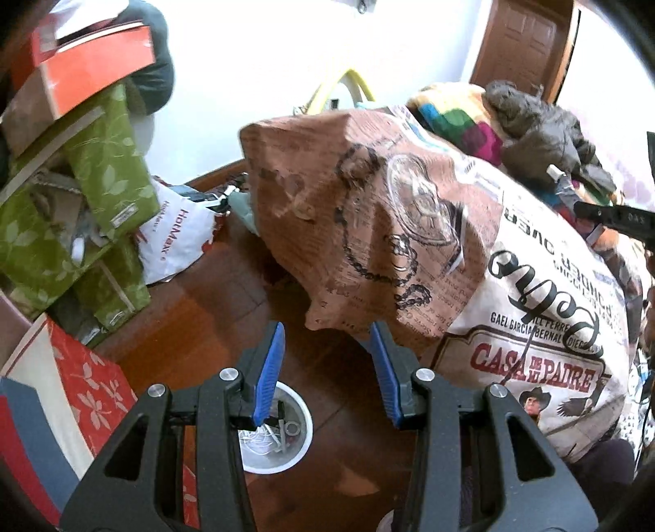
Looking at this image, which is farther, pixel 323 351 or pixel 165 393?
pixel 323 351

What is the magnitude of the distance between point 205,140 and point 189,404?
3.354 feet

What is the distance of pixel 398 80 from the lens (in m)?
1.34

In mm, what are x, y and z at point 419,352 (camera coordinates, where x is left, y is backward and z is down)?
(-125, -314, 121)

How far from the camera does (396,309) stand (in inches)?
12.10

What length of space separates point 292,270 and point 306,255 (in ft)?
0.20

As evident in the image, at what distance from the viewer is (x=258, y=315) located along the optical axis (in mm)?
674

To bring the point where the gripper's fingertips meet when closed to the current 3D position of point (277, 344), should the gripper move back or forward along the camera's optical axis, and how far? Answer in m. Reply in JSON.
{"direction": "back", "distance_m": 0.029}

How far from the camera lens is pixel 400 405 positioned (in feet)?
0.22

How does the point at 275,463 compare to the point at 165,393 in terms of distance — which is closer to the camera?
the point at 165,393

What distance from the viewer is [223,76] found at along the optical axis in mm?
672

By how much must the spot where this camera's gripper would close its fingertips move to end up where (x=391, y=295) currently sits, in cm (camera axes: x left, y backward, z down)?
(-8.0, -17.8, 0.5)

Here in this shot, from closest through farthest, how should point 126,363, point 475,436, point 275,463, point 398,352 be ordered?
point 475,436, point 398,352, point 275,463, point 126,363

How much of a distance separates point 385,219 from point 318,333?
0.47m

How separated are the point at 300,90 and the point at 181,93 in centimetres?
55.6

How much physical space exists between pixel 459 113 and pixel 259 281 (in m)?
0.83

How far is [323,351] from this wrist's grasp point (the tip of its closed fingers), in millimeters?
543

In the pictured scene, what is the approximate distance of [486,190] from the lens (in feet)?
1.22

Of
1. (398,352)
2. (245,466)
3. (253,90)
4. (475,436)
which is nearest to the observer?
(475,436)

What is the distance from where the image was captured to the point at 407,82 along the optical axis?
141.8 centimetres

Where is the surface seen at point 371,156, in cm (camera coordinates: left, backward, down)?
(-5.3, -28.4, -13.1)

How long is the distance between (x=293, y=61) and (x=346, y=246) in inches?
39.54

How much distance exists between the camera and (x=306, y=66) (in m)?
0.87

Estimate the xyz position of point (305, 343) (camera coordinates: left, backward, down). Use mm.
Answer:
(61, -644, 213)

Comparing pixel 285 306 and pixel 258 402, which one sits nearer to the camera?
pixel 258 402

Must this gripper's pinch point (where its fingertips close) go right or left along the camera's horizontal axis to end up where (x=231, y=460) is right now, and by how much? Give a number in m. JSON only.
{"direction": "left", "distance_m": 0.024}

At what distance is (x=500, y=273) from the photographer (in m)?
0.27
